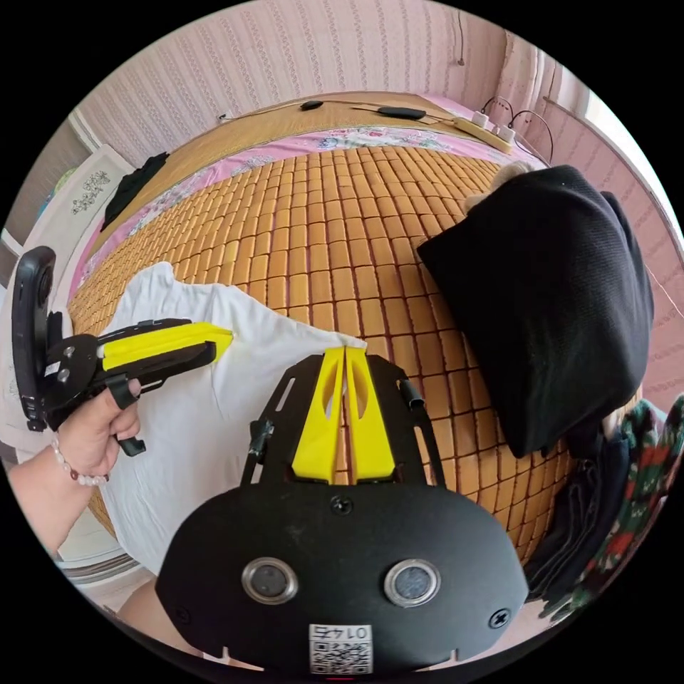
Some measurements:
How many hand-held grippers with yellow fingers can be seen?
There are two grippers with yellow fingers.

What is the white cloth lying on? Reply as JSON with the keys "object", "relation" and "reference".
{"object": "white cloth", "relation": "on", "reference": "tiled brown mat"}

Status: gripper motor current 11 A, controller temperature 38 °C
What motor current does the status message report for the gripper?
11 A

How far is the spot at (185, 420) from where the picture was taken in centimetres?
About 16.7 cm

Which is closer: the surface at (271, 174), the surface at (239, 398)?
The surface at (239, 398)

How much extra depth does the surface at (342, 479) have over the surface at (489, 304) in centimetres?
About 2.9 cm

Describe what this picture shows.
A fisheye view of a bed covered by a brown tiled mat, where yellow-fingered grippers are handling a white cloth near a pile of dark clothing.

Is the surface at (311, 190) less than 9.4 cm away from where the picture was taken?
Nope

